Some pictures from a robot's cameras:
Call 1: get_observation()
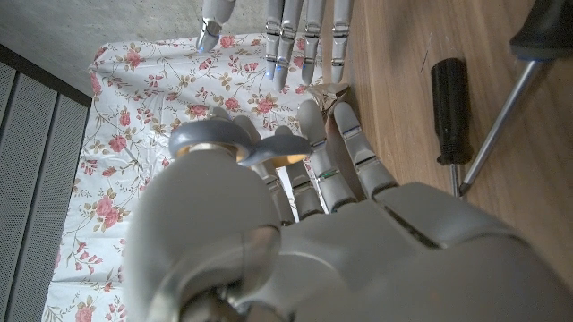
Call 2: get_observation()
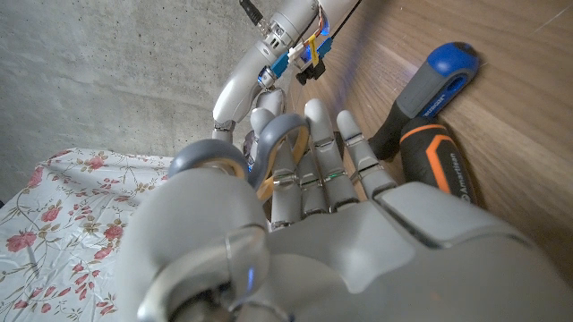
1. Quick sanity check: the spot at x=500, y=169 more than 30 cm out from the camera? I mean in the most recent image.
Nope
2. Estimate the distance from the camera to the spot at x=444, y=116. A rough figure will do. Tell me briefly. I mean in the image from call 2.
About 17 cm from the camera.
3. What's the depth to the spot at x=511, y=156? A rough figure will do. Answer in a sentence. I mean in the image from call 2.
The depth is 12 cm.
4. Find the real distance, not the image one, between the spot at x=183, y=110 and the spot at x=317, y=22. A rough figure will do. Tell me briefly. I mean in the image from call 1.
Close to 66 cm.
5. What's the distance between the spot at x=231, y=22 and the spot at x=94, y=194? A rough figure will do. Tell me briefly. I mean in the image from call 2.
Estimated: 75 cm.
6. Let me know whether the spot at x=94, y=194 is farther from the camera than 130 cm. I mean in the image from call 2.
Nope
